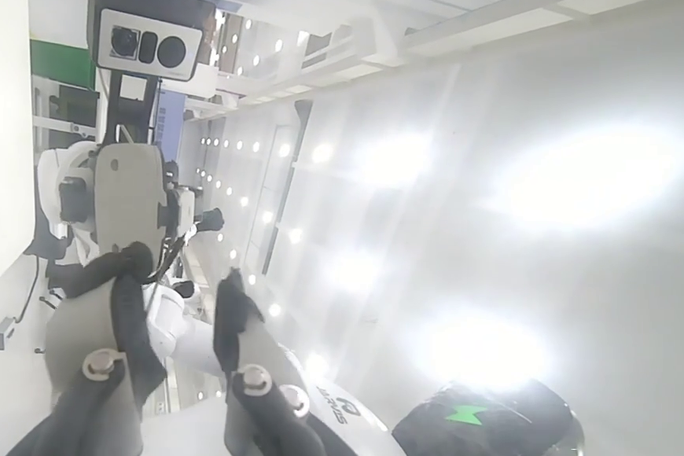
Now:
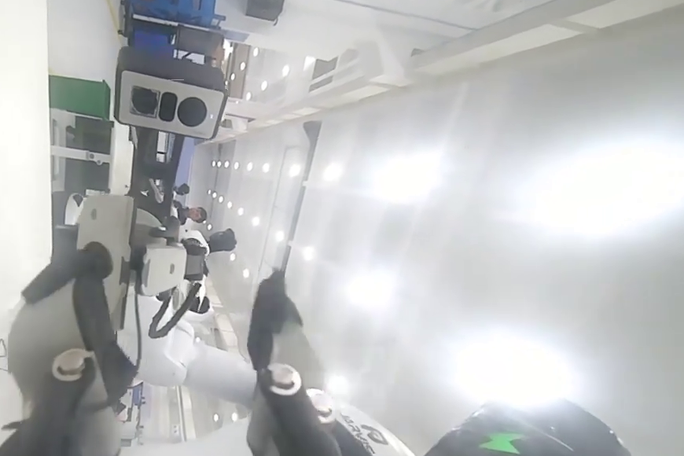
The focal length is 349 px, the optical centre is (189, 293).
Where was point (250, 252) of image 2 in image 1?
[237, 233]
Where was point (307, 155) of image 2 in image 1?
[297, 135]
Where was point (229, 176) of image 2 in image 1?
[218, 154]
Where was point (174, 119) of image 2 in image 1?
moved
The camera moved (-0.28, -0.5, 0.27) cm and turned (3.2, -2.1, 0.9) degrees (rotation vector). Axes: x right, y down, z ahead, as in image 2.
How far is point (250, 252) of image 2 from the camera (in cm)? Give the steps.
Same point in image 1: (237, 233)
Lens distortion: small
Corrected for the turn = (237, 233) rotated by (-3.2, 2.1, -0.9) degrees = (249, 252)
Parallax in x = 249 − 250 = -1 px, too small to triangulate
Estimated depth ≈ 721.2 cm
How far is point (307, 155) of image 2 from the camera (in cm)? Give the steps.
Same point in image 1: (297, 135)
Lens distortion: small
Corrected for the turn = (297, 135) rotated by (-3.2, 2.1, -0.9) degrees = (306, 154)
Parallax in x = 306 − 307 = -1 px, too small to triangulate
Estimated depth ≈ 597.9 cm
